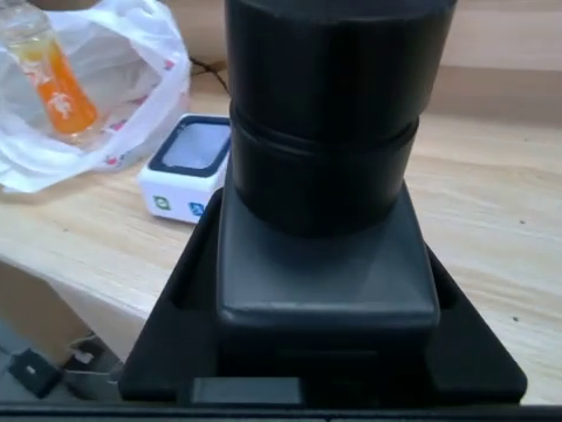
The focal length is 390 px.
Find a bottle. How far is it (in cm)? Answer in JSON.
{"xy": [22, 28], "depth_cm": 49.8}
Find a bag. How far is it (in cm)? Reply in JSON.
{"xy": [127, 21], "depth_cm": 52.5}
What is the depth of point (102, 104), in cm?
64.9
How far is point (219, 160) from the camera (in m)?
0.39
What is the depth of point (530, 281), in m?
0.31
